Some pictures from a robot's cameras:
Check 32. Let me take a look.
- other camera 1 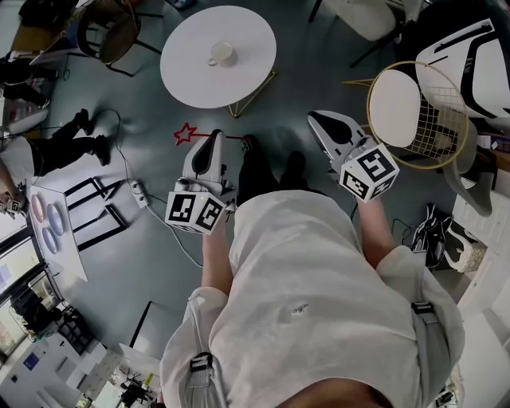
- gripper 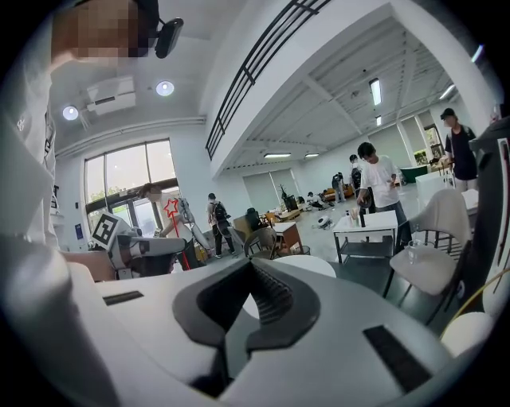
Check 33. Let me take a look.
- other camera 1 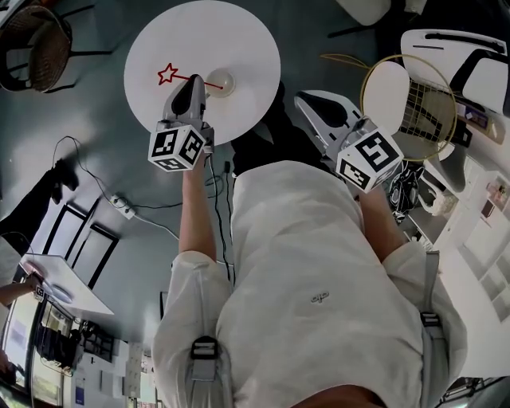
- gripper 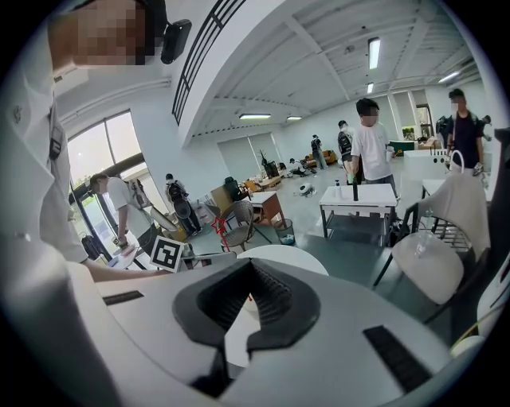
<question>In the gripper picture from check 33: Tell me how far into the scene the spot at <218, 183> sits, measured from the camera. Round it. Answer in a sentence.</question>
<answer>The depth of the spot at <218, 183> is 14 ft.</answer>
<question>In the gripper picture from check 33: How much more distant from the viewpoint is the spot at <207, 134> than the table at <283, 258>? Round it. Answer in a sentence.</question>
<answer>From the camera, the spot at <207, 134> is more distant than the table at <283, 258> by 12 ft.</answer>
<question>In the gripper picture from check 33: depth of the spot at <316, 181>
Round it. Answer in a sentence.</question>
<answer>From where the picture was taken, the spot at <316, 181> is about 13 ft away.</answer>
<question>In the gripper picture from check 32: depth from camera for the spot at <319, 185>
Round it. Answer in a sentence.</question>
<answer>From where the picture was taken, the spot at <319, 185> is about 19 ft away.</answer>
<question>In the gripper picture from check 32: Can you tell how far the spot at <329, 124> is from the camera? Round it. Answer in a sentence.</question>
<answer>From where the picture was taken, the spot at <329, 124> is about 10 ft away.</answer>
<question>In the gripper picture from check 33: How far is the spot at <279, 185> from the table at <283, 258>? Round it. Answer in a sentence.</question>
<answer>The distance separating the spot at <279, 185> and the table at <283, 258> is roughly 15 ft.</answer>
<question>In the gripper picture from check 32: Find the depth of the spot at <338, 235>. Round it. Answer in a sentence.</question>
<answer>From where the picture was taken, the spot at <338, 235> is about 4 ft away.</answer>
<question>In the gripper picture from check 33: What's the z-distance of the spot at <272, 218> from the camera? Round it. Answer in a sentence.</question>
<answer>The spot at <272, 218> is at a depth of 7 ft.</answer>
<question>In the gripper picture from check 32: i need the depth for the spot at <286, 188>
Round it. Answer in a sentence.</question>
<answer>The depth of the spot at <286, 188> is 20 ft.</answer>
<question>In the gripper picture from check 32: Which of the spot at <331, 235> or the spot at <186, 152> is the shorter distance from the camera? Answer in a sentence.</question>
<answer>When the spot at <331, 235> and the spot at <186, 152> are compared by distance to the camera, the closer is the spot at <331, 235>.</answer>
